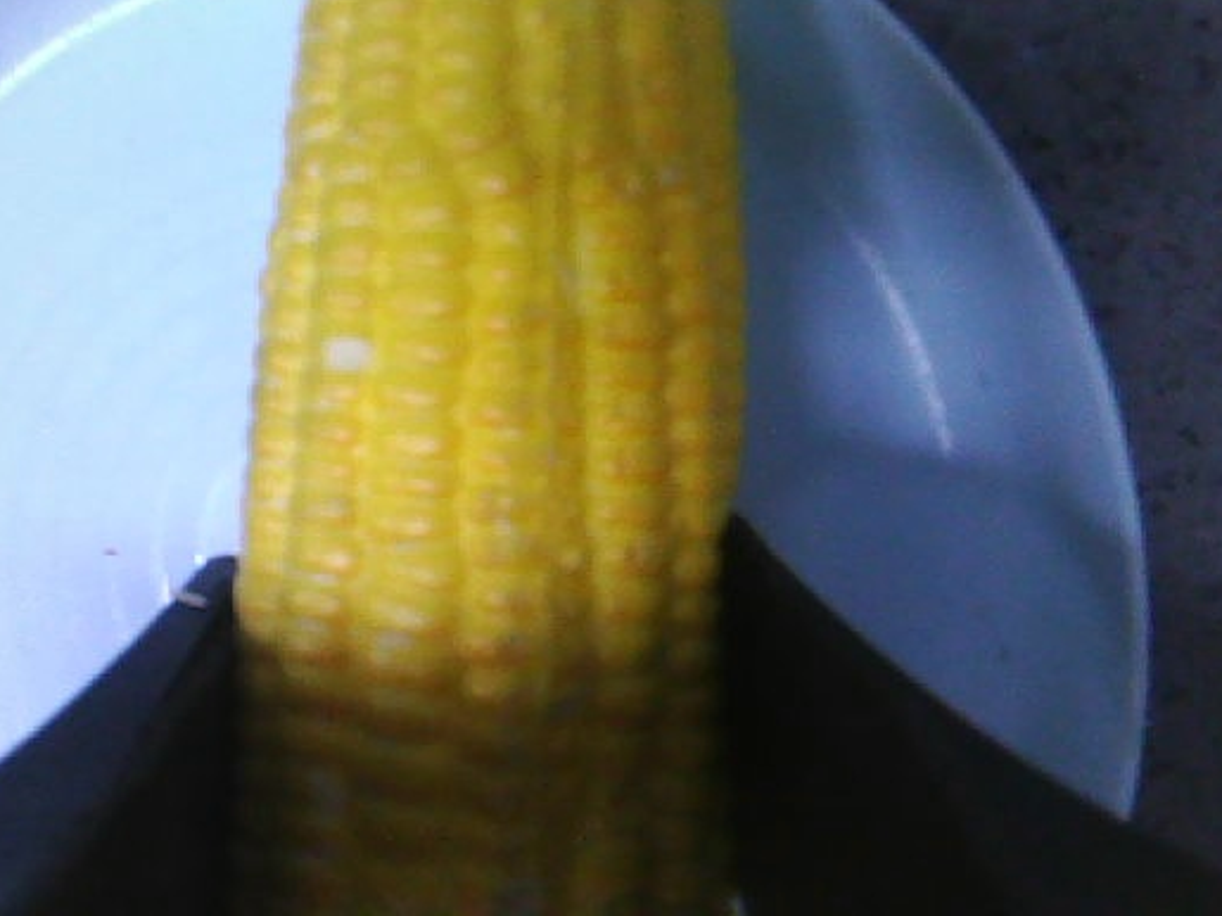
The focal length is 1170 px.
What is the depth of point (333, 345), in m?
0.099
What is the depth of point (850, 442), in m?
0.138
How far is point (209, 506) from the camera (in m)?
0.158
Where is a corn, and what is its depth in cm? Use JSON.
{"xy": [497, 435], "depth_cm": 9.3}
